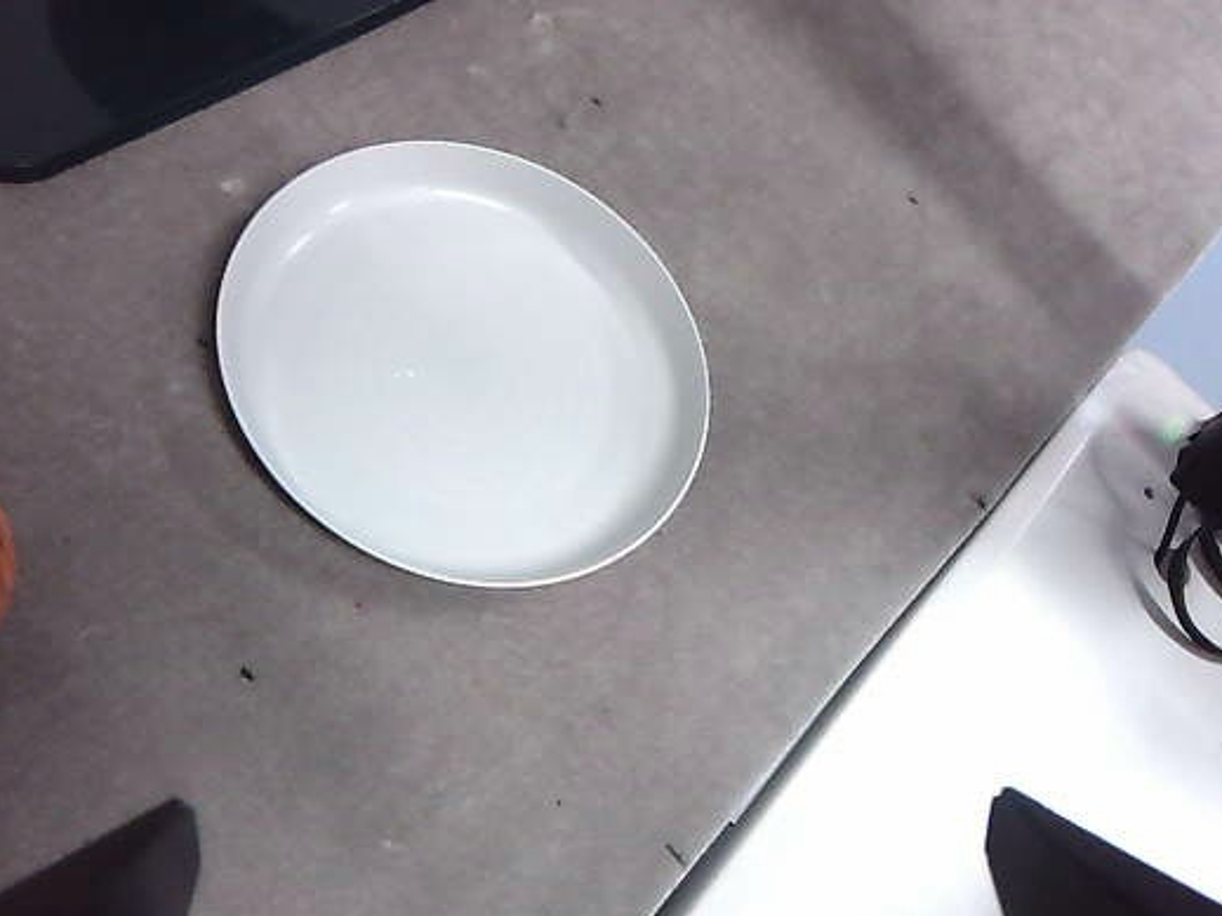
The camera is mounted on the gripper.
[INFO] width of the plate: 7.3in
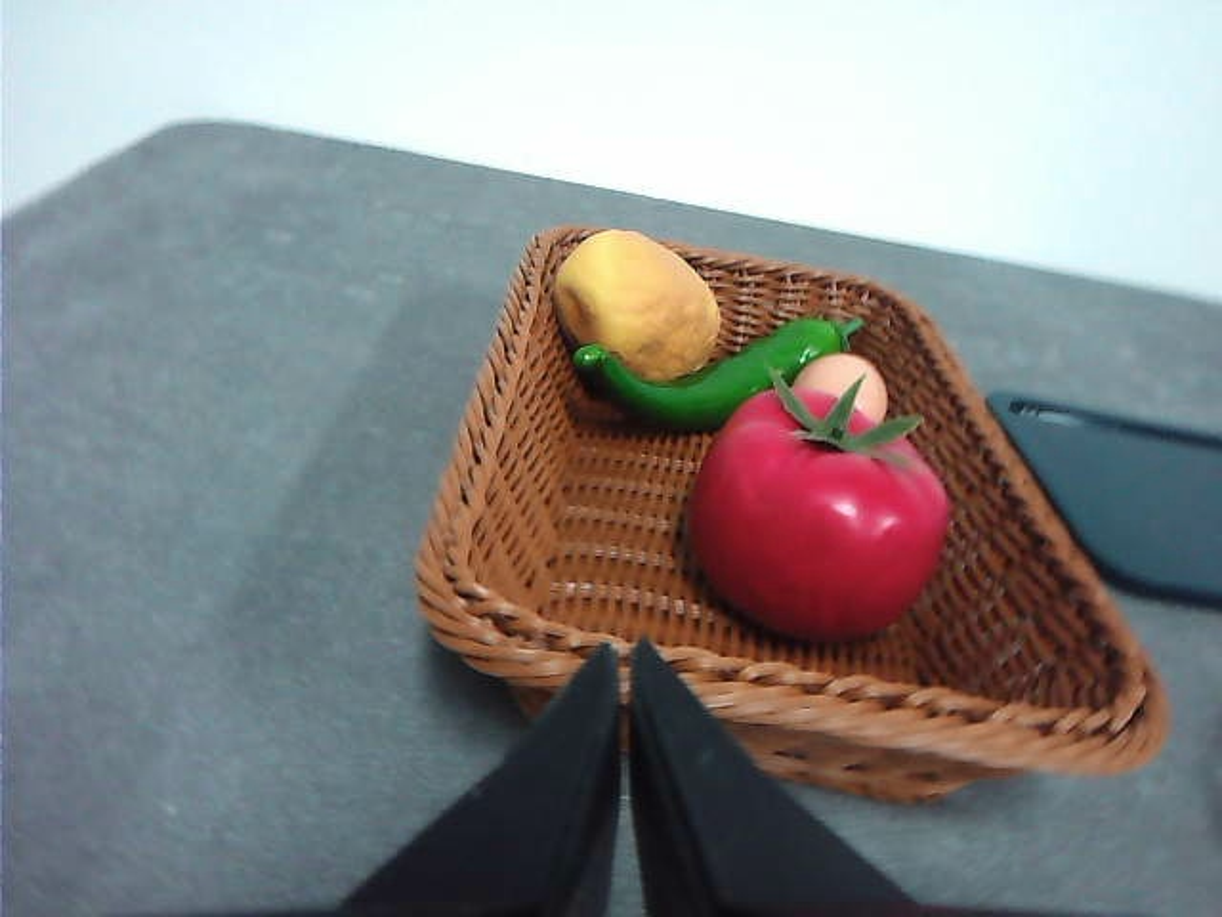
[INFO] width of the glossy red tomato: 3.0in
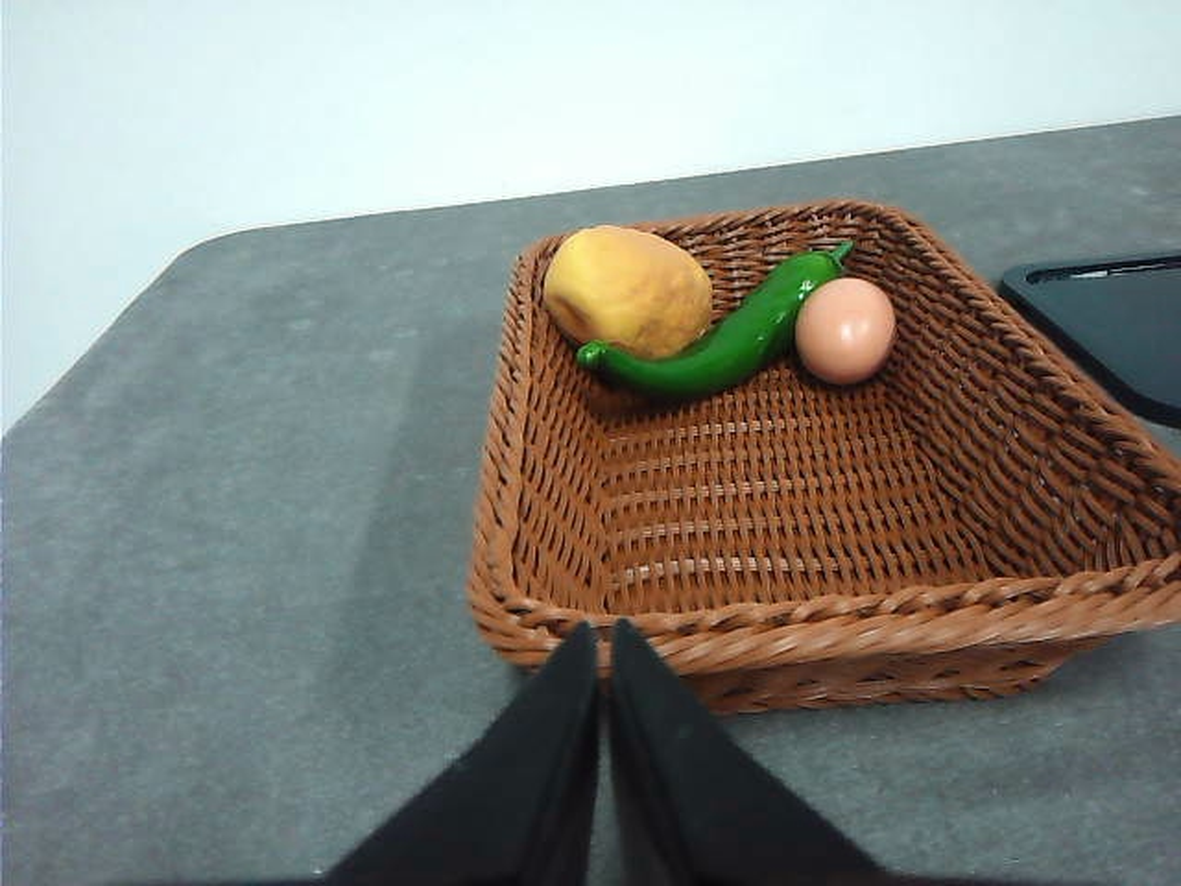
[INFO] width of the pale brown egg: 1.6in
